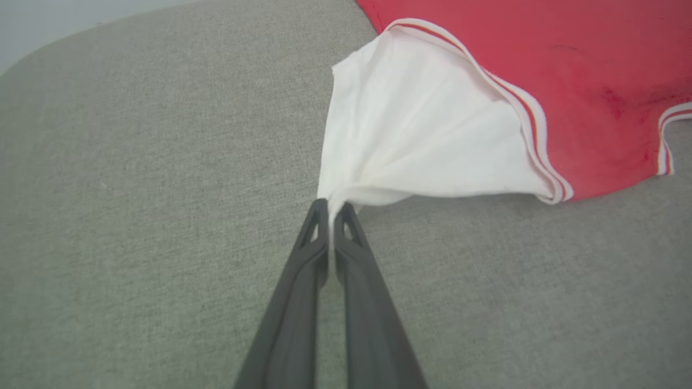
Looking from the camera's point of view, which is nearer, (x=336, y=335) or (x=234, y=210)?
(x=336, y=335)

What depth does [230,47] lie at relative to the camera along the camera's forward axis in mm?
229

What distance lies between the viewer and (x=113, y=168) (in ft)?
0.553

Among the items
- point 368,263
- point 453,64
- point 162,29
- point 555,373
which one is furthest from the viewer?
point 162,29

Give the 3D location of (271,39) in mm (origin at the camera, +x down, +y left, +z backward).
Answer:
(-130, 66, -232)

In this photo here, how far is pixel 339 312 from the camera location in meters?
0.126

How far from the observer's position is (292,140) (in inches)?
6.73

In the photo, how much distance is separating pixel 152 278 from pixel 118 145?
0.105 metres

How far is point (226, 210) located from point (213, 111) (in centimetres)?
8.2

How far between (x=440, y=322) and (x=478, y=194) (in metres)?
0.067

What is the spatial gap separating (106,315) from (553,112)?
27.8 cm

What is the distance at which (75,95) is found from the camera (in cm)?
21.4

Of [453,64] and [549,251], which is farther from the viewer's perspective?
[453,64]

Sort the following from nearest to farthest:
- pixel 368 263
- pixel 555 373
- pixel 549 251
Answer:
1. pixel 368 263
2. pixel 555 373
3. pixel 549 251

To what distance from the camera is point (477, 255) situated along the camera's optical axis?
136 mm

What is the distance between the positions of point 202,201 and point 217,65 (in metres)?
0.128

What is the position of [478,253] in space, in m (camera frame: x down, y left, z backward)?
(0.035, -0.069, -0.136)

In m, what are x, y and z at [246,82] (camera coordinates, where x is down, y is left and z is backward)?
(-0.080, 0.076, -0.202)

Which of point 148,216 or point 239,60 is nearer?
point 148,216

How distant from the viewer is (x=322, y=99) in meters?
0.188

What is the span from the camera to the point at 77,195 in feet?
0.528

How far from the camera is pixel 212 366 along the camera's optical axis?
0.118 meters
